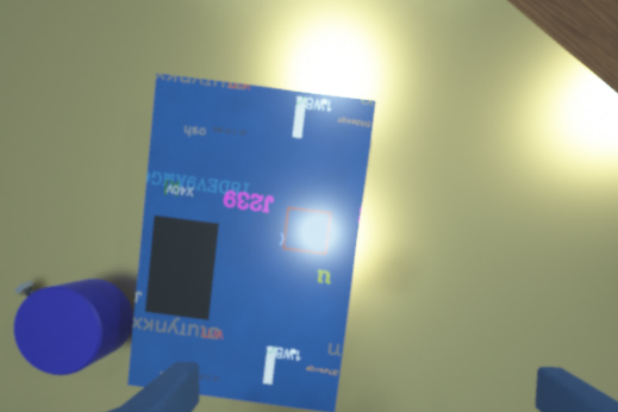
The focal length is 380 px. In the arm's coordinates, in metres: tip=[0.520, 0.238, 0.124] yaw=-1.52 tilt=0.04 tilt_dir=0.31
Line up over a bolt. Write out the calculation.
Bolt: at (25, 288)
Spot straight below the gripper: (349, 298)
Error right in the image ≈ -0.199 m
Error up in the image ≈ 0.004 m
Image right, in the arm's axes = (cos(yaw), sin(yaw)) = (cos(-1.52), sin(-1.52)) = (0.051, -0.999)
Image up, in the arm's axes = (-sin(yaw), cos(yaw)) = (0.999, 0.051)
Move = error right × image right + error up × image up = -0.199 × (0.051, -0.999) + 0.004 × (0.999, 0.051) = (-0.006, 0.199) m
Target = tip + move = (0.520, 0.238) + (-0.006, 0.199) = (0.514, 0.437) m
Distance to move = √((-0.006)² + 0.199²) = 0.199 m
Lined up before the move (within 0.02 m)? 0.199 ≥ 0.02, so no
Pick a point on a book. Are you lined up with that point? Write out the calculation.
Book: at (250, 238)
Spot straight below the gripper: (349, 298)
Error right in the image ≈ -0.055 m
Error up in the image ≈ 0.038 m
Image right, in the arm's axes = (cos(yaw), sin(yaw)) = (cos(-1.52), sin(-1.52)) = (0.051, -0.999)
Image up, in the arm's axes = (-sin(yaw), cos(yaw)) = (0.999, 0.051)
Move = error right × image right + error up × image up = -0.055 × (0.051, -0.999) + 0.038 × (0.999, 0.051) = (0.035, 0.057) m
Target = tip + move = (0.520, 0.238) + (0.035, 0.057) = (0.555, 0.295) m
Distance to move = √(0.035² + 0.057²) = 0.067 m
Lined up (within 0.02 m)? 0.067 ≥ 0.02, so no
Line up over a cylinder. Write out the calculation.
Cylinder: at (72, 325)
Spot straight below the gripper: (349, 298)
Error right in the image ≈ -0.152 m
Error up in the image ≈ -0.011 m
Image right, in the arm's axes = (cos(yaw), sin(yaw)) = (cos(-1.52), sin(-1.52)) = (0.051, -0.999)
Image up, in the arm's axes = (-sin(yaw), cos(yaw)) = (0.999, 0.051)
Move = error right × image right + error up × image up = -0.152 × (0.051, -0.999) + (-0.011) × (0.999, 0.051) = (-0.019, 0.151) m
Target = tip + move = (0.520, 0.238) + (-0.019, 0.151) = (0.501, 0.389) m
Distance to move = √((-0.019)² + 0.151²) = 0.152 m
Lined up before the move (within 0.02 m)? 0.152 ≥ 0.02, so no
